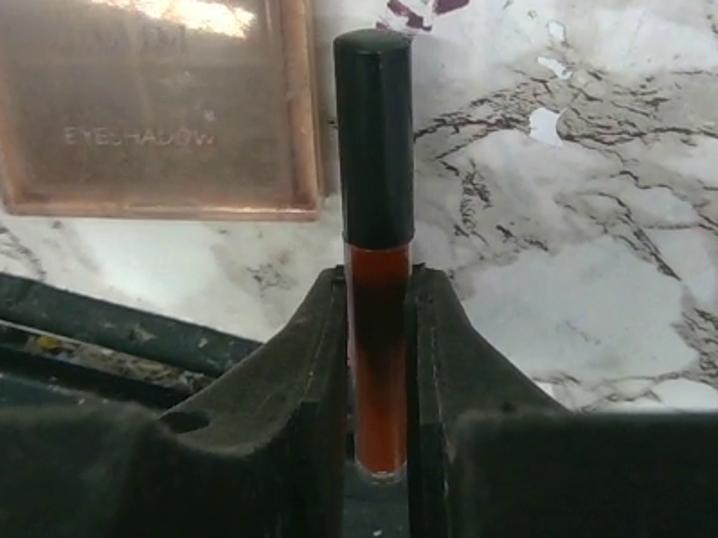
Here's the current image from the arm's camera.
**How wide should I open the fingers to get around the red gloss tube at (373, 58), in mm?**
12 millimetres.

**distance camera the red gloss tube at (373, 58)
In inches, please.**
4.7 inches.

